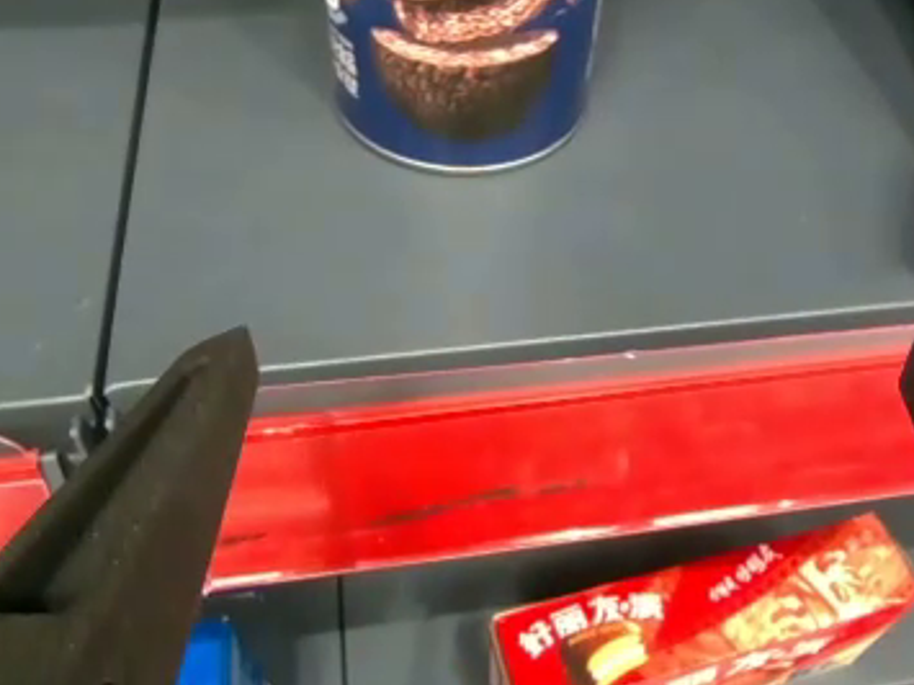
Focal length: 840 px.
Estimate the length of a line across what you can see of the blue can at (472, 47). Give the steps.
True span ≈ 6.3 cm
Opposite edges: (333, 47), (593, 47)
Span in the image = 593 - 333 = 260 px
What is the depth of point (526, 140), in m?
0.21
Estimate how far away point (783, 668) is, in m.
0.50
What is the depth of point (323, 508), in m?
0.18
